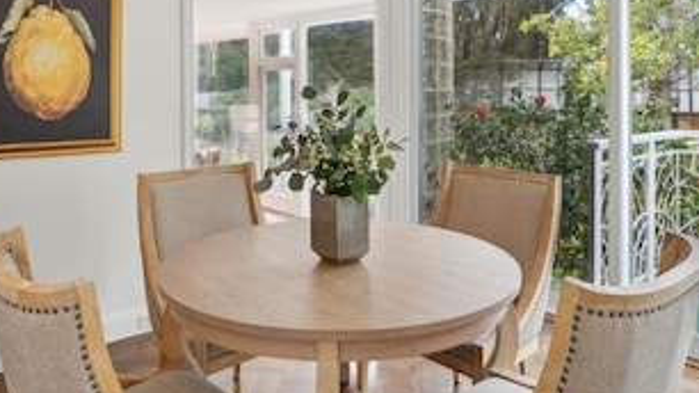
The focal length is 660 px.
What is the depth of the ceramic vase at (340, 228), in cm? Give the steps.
Edge pixels: (340, 195), (340, 265)
True size ≈ 20.8 cm
Size in the image = 265 − 195 = 70 px
Distance from the camera = focal length × true size ÷ size in the image = 660 × 20.8 ÷ 70 = 196.1 cm
